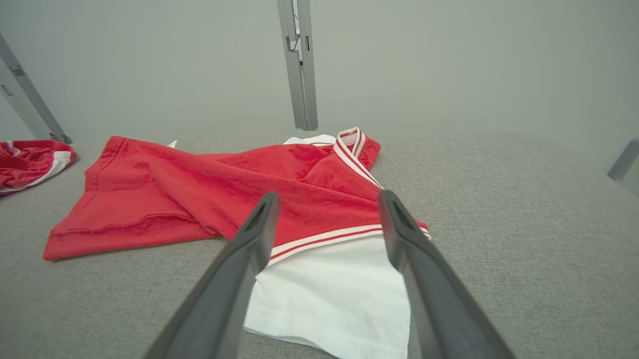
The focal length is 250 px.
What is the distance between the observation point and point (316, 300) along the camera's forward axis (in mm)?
203

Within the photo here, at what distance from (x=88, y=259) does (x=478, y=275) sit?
38.9cm

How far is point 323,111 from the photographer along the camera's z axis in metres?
0.766

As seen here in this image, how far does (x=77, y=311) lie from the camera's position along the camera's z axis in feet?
0.697

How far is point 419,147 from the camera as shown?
0.400 metres

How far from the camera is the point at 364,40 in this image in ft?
2.088

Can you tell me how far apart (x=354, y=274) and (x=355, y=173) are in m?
0.108

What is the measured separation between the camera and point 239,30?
664 millimetres

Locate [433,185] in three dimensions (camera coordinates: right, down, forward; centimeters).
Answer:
(14.5, 1.0, 31.2)

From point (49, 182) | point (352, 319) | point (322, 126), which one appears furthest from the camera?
point (322, 126)

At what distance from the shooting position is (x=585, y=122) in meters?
0.668

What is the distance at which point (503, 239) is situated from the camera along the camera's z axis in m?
0.242

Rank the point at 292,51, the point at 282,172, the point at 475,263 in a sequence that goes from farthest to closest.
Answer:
the point at 292,51 > the point at 282,172 > the point at 475,263

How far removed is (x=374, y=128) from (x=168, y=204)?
627 millimetres

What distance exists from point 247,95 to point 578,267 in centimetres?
79.6

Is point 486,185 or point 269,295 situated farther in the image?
point 486,185

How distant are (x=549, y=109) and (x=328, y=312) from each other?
846 mm

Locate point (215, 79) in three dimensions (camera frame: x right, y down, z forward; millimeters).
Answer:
(-318, -303, 753)

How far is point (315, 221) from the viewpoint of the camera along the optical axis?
23.7cm

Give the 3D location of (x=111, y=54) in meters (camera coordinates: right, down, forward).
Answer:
(-0.657, -0.390, 0.750)

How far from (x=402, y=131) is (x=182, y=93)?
716mm

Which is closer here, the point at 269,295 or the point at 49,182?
the point at 269,295

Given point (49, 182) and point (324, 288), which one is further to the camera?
point (49, 182)
